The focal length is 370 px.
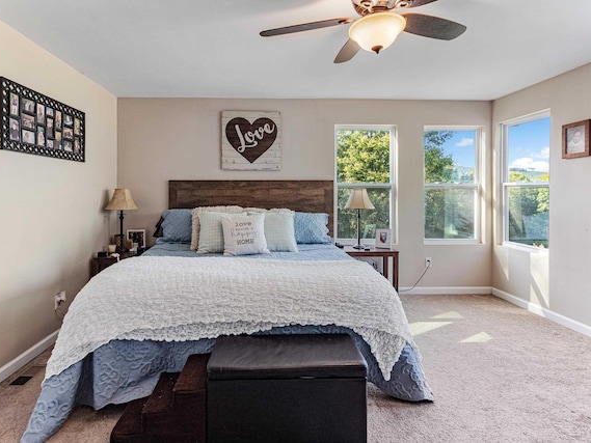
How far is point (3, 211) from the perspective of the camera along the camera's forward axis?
2386mm

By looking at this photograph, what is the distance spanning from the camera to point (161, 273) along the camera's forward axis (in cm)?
208

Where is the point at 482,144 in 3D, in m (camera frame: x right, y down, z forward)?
(2.23, -0.92, 4.35)

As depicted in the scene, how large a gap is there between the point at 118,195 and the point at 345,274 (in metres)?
2.71

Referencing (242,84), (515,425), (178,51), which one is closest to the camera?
(515,425)

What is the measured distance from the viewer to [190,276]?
6.66 ft

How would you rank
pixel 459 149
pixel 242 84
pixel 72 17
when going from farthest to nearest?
1. pixel 459 149
2. pixel 242 84
3. pixel 72 17

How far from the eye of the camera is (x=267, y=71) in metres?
3.23

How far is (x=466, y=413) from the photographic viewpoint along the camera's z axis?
6.36ft

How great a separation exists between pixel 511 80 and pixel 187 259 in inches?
133

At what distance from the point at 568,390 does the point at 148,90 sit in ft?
14.0

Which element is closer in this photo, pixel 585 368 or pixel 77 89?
pixel 585 368

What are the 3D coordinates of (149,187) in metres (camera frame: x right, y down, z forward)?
(-1.63, -0.38, 4.12)

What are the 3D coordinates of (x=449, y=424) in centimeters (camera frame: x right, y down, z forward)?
(77, 102, 184)

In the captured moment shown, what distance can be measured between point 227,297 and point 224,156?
8.28 feet

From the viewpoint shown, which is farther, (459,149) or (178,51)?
(459,149)

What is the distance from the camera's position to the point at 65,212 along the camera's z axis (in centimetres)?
311

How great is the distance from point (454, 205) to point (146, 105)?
12.3 ft

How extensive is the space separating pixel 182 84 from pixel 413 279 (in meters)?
3.31

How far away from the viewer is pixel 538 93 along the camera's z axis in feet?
11.8

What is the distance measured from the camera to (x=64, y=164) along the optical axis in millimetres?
3090

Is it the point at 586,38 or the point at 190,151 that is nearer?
the point at 586,38

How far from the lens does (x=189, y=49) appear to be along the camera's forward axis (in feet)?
9.11
